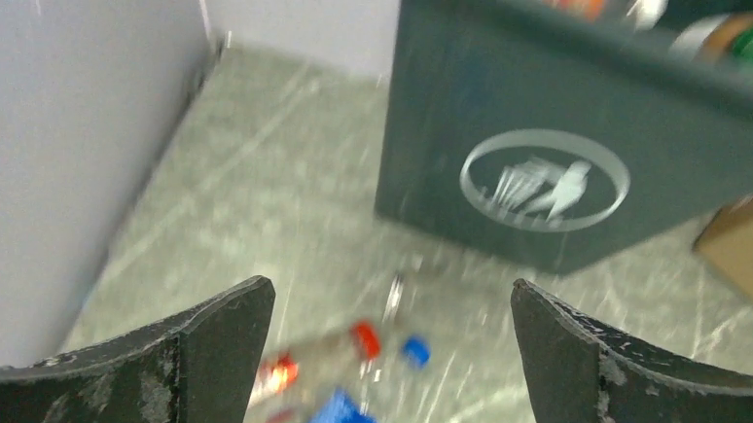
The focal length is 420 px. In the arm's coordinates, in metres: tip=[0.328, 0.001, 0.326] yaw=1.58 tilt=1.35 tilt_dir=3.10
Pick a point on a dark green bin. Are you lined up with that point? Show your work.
Dark green bin: pixel (537, 96)
Spot straight below the gripper: (337, 383)
Gap right in the image ≈ 0.092 m
Gap up in the image ≈ 0.138 m
Image right, in the arm's axes = (cos(yaw), sin(yaw)) = (cos(1.58), sin(1.58)) = (-0.009, 1.000)
Image up, in the arm's axes = (-sin(yaw), cos(yaw)) = (-1.000, -0.009)
Move = gap right * image right + gap up * image up = 0.092 * (-0.009, 1.000) + 0.138 * (-1.000, -0.009) = (-0.139, 0.091) m
Target = tip + move = (0.328, 0.001) + (-0.139, 0.091) = (0.189, 0.092) m
Distance to move = sqrt((-0.139)^2 + 0.091^2) = 0.166 m
Lined up (within 0.02 m)? 0.166 >= 0.02, so no
